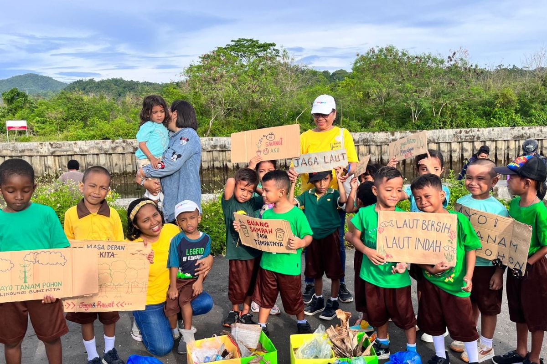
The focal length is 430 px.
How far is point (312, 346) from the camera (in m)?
3.428
